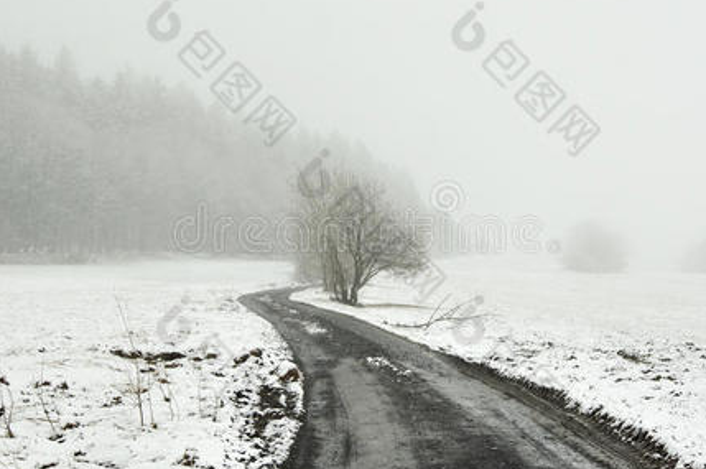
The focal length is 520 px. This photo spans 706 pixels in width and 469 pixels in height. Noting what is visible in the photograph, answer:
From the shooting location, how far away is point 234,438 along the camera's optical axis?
28.3 feet

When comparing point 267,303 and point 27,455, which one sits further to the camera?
point 267,303

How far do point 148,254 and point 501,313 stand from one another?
60804 mm

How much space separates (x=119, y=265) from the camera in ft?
223

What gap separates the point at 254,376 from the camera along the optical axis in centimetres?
1326

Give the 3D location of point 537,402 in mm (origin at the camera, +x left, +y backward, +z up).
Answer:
(-3966, -11197, -3603)

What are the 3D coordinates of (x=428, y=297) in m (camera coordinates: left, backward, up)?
(-6.71, -45.86, -5.51)

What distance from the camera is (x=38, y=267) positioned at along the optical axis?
193 feet

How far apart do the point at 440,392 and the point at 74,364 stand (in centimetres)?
883

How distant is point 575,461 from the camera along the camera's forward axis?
7767 mm

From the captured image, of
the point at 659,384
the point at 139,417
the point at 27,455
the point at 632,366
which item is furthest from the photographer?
the point at 632,366

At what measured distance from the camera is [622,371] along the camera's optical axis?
13098 mm

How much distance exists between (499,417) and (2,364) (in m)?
11.7

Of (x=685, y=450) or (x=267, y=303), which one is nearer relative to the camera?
(x=685, y=450)

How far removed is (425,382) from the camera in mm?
13208

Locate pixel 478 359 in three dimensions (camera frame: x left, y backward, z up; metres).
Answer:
(-3.81, -15.82, -3.79)

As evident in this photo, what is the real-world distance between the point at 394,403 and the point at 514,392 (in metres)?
2.97

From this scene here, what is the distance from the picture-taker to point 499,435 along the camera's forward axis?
9.03m

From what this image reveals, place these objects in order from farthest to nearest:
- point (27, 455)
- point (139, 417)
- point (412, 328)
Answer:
1. point (412, 328)
2. point (139, 417)
3. point (27, 455)

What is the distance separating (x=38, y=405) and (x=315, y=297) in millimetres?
31448

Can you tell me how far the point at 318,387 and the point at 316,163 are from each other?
2711cm

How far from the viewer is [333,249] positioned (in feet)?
117

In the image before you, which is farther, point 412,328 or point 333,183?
point 333,183
